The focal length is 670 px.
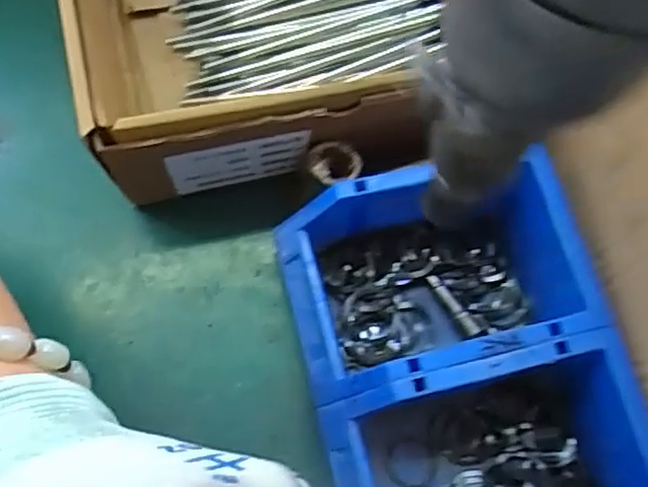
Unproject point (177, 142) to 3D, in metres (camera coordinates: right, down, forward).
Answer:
(-0.075, -0.052, 0.341)

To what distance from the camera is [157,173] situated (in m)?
0.373

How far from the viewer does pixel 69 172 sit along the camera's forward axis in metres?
0.430

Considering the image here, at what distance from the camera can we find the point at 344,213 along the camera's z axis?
14.60 inches

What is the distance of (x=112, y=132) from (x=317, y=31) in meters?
0.164

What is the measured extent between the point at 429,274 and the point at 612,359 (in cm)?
11.5

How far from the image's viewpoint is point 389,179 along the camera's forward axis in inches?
14.02

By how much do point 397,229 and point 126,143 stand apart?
0.169m

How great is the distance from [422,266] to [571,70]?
0.322 metres

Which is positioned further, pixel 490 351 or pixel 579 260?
pixel 579 260

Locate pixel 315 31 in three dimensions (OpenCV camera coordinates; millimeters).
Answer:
(-5, -138, 432)

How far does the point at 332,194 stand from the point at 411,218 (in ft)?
0.215

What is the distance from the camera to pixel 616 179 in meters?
0.342

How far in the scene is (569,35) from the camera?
8.2 cm

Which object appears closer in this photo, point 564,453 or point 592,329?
point 592,329

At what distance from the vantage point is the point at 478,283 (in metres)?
0.411

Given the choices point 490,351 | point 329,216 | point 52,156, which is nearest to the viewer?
point 490,351

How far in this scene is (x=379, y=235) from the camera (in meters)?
0.415

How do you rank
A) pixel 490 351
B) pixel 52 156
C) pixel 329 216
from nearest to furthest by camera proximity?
pixel 490 351 < pixel 329 216 < pixel 52 156

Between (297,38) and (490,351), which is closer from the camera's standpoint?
(490,351)

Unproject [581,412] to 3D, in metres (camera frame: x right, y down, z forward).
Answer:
(0.146, 0.096, 0.379)

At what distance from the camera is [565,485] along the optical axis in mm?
370

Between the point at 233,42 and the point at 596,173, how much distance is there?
0.237 m
